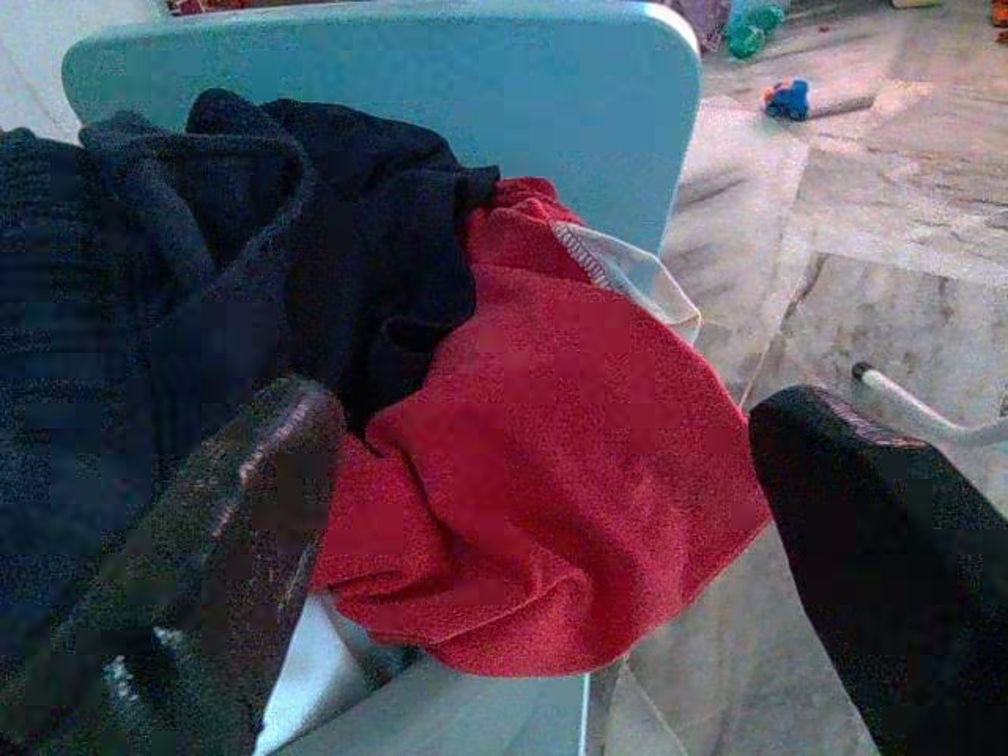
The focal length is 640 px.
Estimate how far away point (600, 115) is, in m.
0.316
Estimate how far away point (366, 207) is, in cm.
25.3
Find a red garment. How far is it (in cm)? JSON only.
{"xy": [552, 473], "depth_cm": 16.7}
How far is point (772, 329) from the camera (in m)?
0.995
